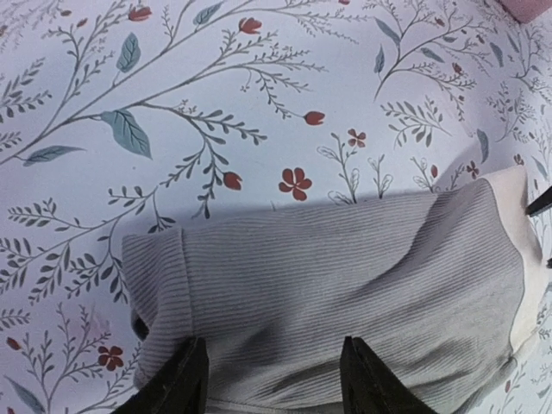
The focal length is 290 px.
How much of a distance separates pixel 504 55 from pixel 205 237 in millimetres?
329

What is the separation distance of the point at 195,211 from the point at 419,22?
22.6 centimetres

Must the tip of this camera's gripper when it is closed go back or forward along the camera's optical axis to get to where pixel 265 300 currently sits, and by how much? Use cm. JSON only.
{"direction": "forward", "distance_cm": 1.8}

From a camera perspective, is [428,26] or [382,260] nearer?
[382,260]

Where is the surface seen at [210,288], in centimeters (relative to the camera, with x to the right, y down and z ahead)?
(-2.3, 3.1, 10.3)

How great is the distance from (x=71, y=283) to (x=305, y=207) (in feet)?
0.409

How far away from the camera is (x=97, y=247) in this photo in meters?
0.124

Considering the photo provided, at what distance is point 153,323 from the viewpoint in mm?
98

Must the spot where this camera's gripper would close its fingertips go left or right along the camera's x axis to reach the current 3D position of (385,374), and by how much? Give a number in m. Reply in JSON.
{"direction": "right", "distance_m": 0.030}

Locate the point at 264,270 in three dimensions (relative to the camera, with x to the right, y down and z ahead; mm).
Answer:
(-4, 26, 114)

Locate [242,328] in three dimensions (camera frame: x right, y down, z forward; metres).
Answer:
(-0.012, 0.048, 0.107)

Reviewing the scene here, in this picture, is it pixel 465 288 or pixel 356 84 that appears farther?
pixel 356 84

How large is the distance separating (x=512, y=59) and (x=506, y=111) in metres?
0.091

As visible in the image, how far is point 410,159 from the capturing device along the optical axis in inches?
6.36

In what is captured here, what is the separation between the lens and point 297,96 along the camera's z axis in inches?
6.15

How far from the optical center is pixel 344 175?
5.97 inches

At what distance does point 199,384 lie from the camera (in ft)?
0.277

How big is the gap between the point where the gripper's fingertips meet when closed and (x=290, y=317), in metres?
0.023

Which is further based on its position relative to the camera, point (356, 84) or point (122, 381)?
point (356, 84)

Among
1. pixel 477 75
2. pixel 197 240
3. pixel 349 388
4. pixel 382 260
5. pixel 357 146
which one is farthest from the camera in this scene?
pixel 477 75

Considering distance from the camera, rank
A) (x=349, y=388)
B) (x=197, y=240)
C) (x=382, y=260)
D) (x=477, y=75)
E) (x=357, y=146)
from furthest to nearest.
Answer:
(x=477, y=75), (x=357, y=146), (x=382, y=260), (x=197, y=240), (x=349, y=388)

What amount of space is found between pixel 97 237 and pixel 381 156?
0.514 ft

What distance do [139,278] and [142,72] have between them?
11.1cm

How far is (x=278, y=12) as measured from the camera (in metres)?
0.167

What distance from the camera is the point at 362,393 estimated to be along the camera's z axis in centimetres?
7.1

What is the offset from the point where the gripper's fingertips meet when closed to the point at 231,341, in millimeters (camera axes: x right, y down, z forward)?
(-17, 2, 12)

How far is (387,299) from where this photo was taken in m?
0.123
